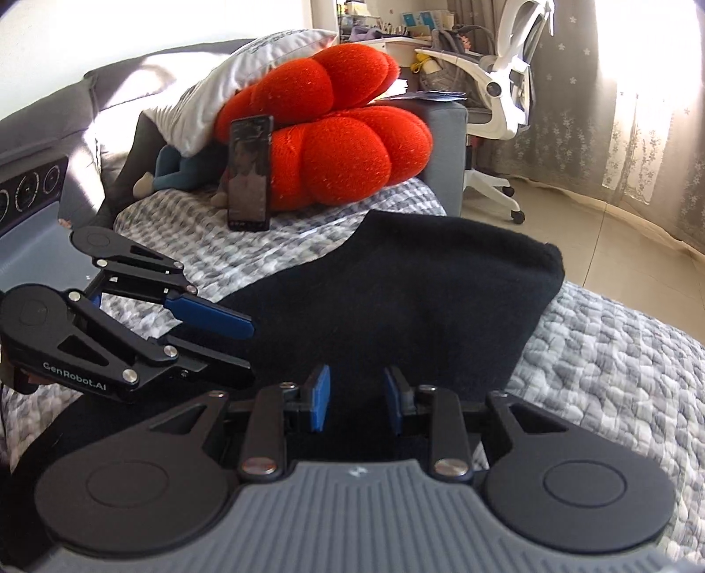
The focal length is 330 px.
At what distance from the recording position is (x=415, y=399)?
0.331 ft

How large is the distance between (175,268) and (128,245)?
38 millimetres

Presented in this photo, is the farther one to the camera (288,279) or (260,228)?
(260,228)

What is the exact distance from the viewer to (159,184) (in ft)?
1.904

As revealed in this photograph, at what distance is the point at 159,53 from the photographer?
0.633 metres

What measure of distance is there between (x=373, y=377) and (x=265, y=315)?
0.332ft

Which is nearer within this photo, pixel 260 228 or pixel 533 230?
pixel 260 228

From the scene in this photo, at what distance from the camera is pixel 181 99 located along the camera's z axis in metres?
0.560

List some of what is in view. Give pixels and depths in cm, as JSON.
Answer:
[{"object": "white office chair", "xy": [507, 97], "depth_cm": 90.3}, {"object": "phone", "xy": [248, 174], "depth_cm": 41.6}, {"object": "red knotted cushion", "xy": [335, 146], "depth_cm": 40.7}]

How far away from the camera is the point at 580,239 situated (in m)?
1.151

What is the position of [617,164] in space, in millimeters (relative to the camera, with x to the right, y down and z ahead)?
(1372, -677, 1215)

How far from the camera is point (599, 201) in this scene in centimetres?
140.4

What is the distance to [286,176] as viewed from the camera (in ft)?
1.369

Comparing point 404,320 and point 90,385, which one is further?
point 404,320

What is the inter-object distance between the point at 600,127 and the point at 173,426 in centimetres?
192.8

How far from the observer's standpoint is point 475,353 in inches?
7.81

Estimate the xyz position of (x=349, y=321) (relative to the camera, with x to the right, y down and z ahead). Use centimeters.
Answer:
(-0.5, 2.0, 22.8)

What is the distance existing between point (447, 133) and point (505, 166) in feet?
4.290
